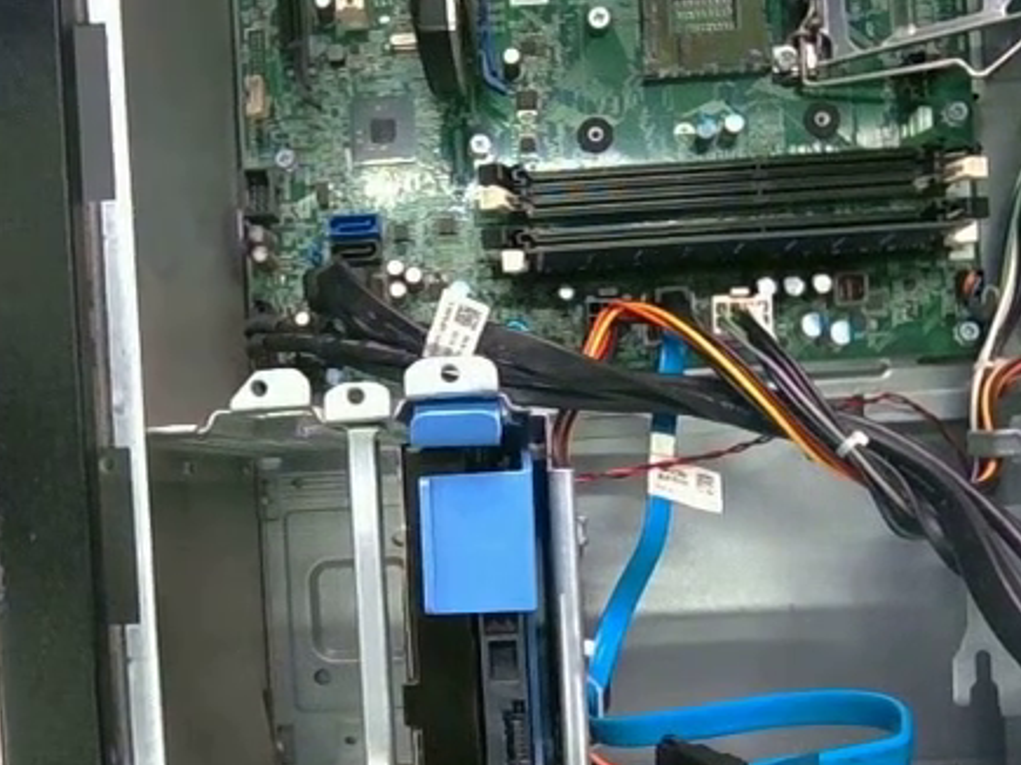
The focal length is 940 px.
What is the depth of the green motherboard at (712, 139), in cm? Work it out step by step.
Real size ≈ 24.5 cm
Opposite edges: (242, 139), (975, 139)
Apparent size = 975 - 242 = 733 px
Distance = focal length · real size / apparent size = 940 · 24.5 / 733 = 31.4 cm
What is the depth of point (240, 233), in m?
0.301
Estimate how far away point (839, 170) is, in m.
0.299
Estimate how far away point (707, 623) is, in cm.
33.0
